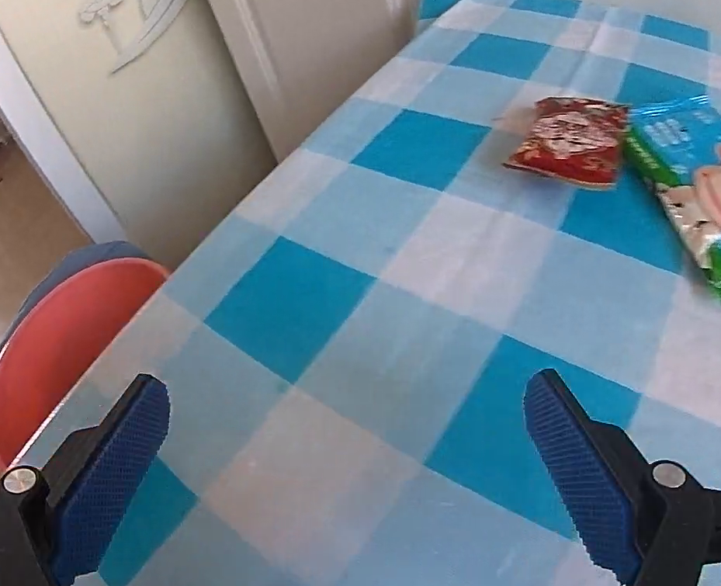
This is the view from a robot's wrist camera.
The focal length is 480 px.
Q: Who's closer to the camera, the spot at pixel column 120, row 473 or the spot at pixel column 66, row 557?
A: The spot at pixel column 66, row 557
Q: In terms of distance from the camera, does the spot at pixel column 485, row 433 exceed the spot at pixel column 340, row 230? Write 1 for yes and 0 for no.
A: 0
Q: Please give distance of the spot at pixel column 120, row 473 from the spot at pixel column 339, row 261.
A: 140 mm
Q: Of the two, the spot at pixel column 339, row 261 and the spot at pixel column 309, row 50, which one is farther back?
A: The spot at pixel column 309, row 50
